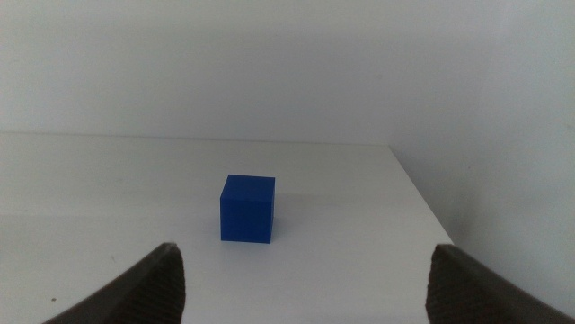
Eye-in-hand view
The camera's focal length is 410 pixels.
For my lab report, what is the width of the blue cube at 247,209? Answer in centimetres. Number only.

5.2

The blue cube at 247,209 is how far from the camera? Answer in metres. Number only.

0.395

